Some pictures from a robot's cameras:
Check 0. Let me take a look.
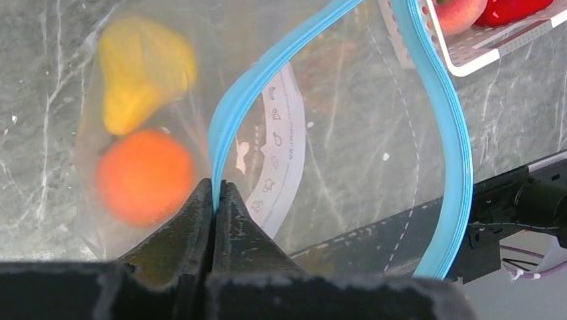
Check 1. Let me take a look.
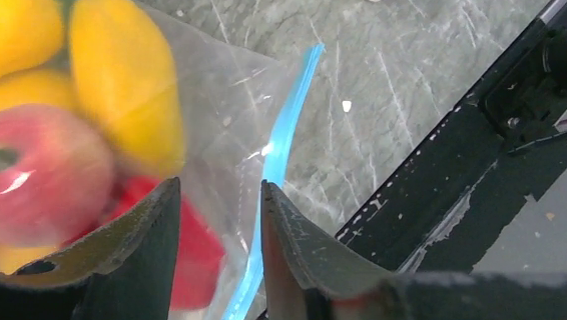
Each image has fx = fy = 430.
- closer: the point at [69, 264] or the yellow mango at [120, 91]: point at [69, 264]
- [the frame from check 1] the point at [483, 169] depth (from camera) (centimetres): 42.3
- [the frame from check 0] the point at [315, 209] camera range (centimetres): 48.9
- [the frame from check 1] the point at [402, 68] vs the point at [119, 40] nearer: point at [119, 40]
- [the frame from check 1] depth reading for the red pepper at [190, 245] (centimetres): 24.2
